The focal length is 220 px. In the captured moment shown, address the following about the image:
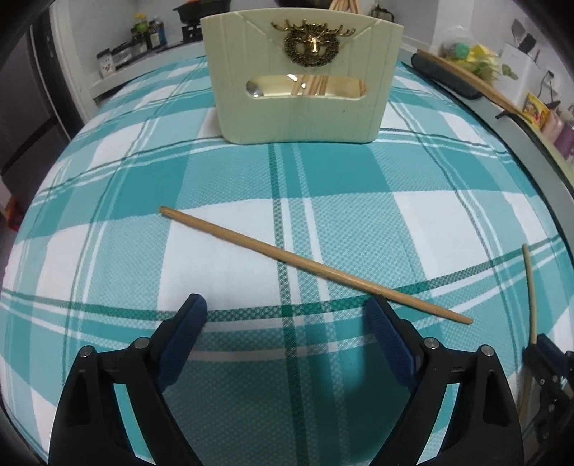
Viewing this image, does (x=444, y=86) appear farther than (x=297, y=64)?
Yes

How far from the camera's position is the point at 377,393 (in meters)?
0.086

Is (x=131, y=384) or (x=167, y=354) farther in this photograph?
(x=167, y=354)

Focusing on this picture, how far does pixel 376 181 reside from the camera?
0.537 feet

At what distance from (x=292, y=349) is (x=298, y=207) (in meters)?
0.092

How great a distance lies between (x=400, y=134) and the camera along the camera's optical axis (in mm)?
206

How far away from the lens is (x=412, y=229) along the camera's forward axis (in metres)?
0.139

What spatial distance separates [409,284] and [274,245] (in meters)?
0.087

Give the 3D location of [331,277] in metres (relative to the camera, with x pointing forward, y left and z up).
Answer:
(0.121, -0.026, -0.022)

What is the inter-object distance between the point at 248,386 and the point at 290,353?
28 millimetres

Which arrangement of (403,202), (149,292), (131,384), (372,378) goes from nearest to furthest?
(131,384) < (372,378) < (149,292) < (403,202)

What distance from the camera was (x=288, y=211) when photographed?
148 millimetres

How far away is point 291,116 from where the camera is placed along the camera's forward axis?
0.545 ft

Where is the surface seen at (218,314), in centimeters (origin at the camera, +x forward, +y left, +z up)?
(11.1, 3.6, -4.2)

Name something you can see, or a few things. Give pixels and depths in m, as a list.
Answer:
- bench [358,179]: 0.164 m
- cream holder [301,79]: 0.138 m
- loose chopstick [304,260]: 0.126 m

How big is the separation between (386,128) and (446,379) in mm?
244

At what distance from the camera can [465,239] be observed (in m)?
0.134

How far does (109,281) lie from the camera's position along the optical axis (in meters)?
0.119
